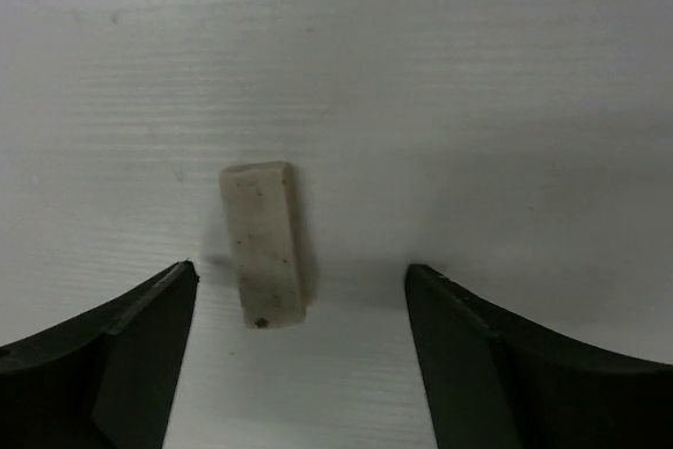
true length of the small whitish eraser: 5.4cm
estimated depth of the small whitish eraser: 14.1cm
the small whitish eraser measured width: 2.1cm
